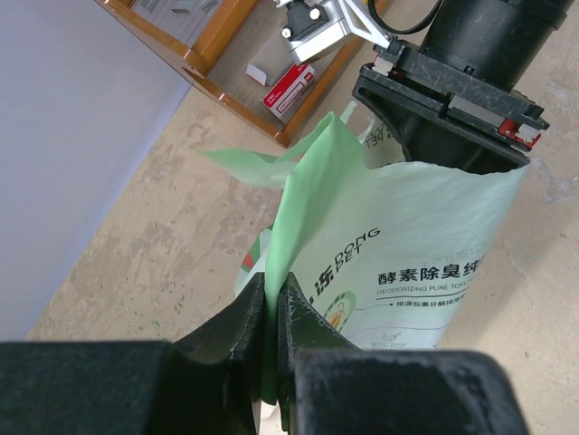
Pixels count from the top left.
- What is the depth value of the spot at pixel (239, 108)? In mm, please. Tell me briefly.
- It's roughly 430 mm from the lens.
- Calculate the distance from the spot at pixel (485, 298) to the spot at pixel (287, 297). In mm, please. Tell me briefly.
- They're about 313 mm apart.
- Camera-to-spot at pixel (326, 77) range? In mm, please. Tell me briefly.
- 413 mm.
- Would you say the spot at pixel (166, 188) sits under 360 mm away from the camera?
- no
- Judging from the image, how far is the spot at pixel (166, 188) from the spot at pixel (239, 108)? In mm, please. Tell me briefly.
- Approximately 166 mm.
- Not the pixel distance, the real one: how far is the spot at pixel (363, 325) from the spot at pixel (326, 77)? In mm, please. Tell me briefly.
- Looks like 301 mm.
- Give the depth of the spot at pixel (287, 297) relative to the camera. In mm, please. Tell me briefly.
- Around 112 mm.
